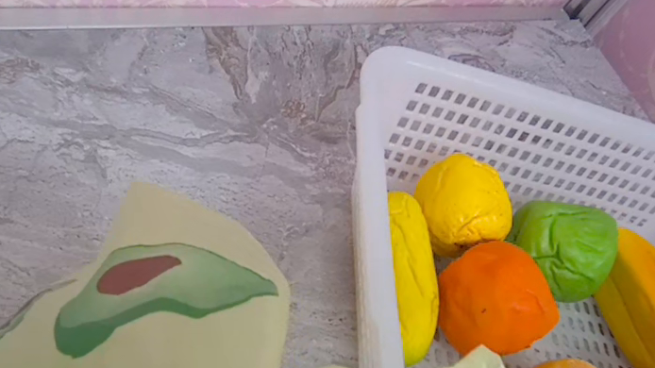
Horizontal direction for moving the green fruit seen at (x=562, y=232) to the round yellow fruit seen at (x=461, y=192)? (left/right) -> Left.
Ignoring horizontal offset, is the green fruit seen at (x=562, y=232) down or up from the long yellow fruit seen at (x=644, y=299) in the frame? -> Up.
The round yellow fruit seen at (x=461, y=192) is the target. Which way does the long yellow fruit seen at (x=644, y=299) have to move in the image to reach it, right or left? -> Left.
